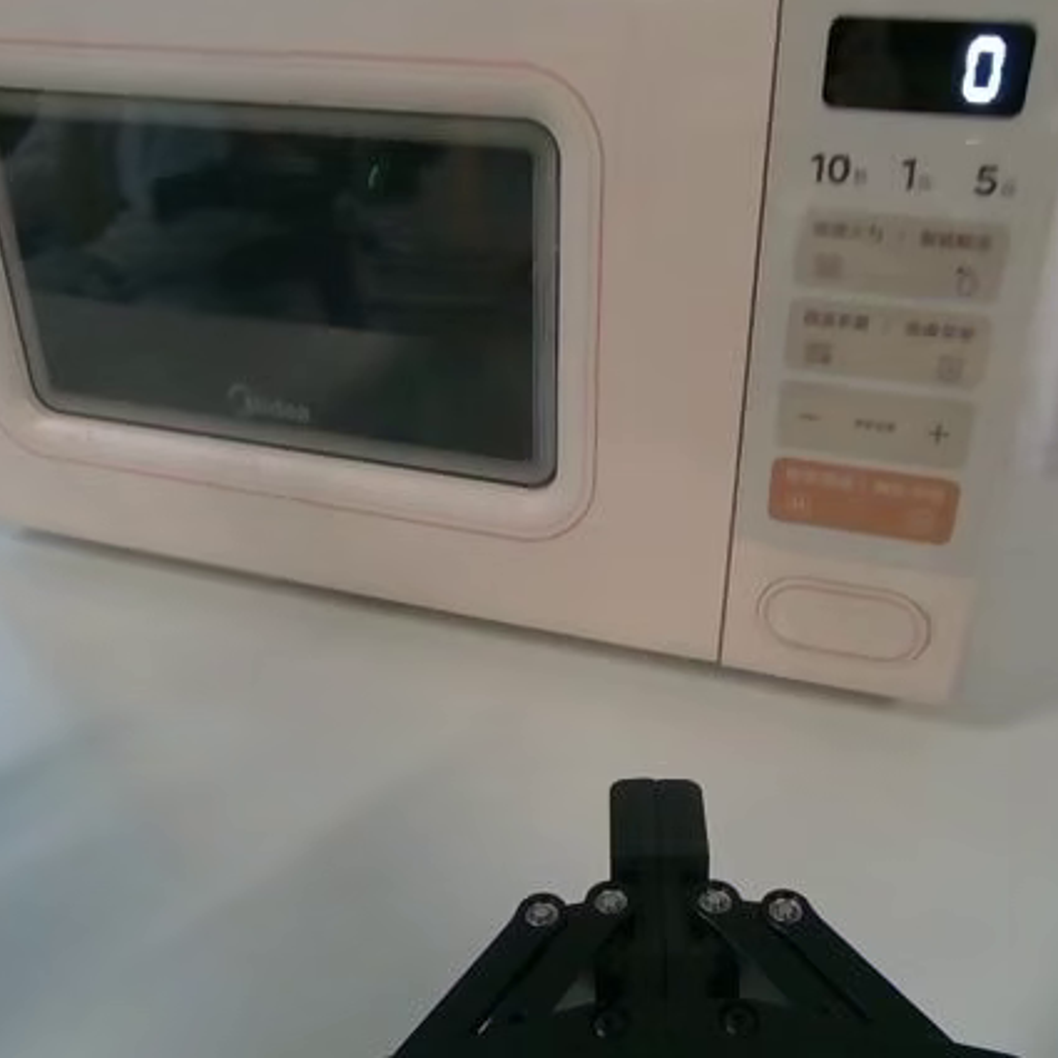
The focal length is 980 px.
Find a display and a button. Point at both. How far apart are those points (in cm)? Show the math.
Display: at (947, 68), depth ≈ 25.1 cm
Button: at (870, 623), depth ≈ 32.5 cm
Difference in the image plane ≈ 15.4 cm
Depth difference = 32.5 − 25.1 = 7.4 cm
Total distance = √(difference in the image plane² + depth difference²) = √(15.4² + 7.4²) = 17.1 cm
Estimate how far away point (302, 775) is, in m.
0.316
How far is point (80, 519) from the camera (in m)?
0.409
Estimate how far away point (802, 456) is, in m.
0.307
